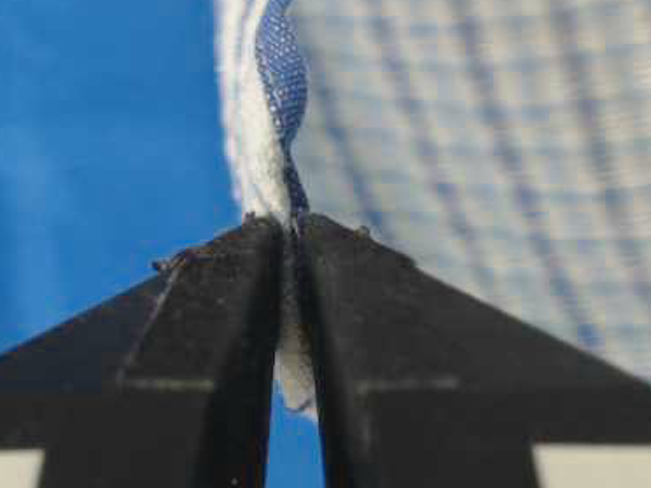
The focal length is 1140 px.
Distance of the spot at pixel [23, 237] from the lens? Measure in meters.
Somewhere near 0.301 m.
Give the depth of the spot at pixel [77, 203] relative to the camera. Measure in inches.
That's 11.9 in.
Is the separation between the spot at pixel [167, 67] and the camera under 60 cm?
yes
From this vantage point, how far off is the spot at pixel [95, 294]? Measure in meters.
The camera is 0.298 m from the spot at pixel [95, 294].
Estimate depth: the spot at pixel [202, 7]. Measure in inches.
About 12.1 in.
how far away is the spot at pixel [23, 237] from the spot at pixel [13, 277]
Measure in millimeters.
Roughly 11 mm.
